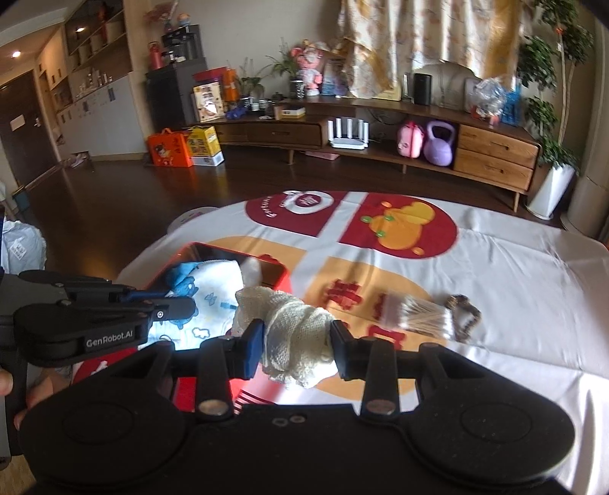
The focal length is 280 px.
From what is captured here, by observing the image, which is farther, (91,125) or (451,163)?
(91,125)

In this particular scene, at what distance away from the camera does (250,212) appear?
2.005 feet

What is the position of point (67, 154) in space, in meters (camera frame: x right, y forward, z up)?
(-3.900, 3.357, 1.774)

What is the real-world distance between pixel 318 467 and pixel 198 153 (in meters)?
2.375

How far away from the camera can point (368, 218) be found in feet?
1.825

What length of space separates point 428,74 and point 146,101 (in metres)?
2.504

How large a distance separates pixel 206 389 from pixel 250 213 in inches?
22.46

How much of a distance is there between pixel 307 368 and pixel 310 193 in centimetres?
56.5

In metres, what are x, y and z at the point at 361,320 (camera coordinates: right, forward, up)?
(0.084, 0.374, -0.083)

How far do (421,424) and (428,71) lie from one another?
2.005 metres

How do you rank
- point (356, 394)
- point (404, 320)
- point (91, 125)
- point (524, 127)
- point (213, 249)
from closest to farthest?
1. point (356, 394)
2. point (404, 320)
3. point (213, 249)
4. point (524, 127)
5. point (91, 125)

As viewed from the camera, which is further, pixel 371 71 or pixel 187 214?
pixel 371 71

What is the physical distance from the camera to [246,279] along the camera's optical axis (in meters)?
0.380

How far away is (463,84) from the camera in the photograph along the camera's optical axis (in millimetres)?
1344

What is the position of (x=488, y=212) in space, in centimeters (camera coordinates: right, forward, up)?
(44.5, 55.1, 11.1)

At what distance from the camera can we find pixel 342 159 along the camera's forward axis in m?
1.998

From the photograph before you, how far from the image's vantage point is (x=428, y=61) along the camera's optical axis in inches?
50.24

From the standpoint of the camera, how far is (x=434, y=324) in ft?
1.092

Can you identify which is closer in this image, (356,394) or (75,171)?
(356,394)

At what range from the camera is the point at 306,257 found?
0.485 meters

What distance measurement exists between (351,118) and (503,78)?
3.493ft

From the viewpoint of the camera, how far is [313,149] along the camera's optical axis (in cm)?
180.7

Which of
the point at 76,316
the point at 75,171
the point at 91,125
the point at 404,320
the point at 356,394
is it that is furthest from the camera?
the point at 75,171
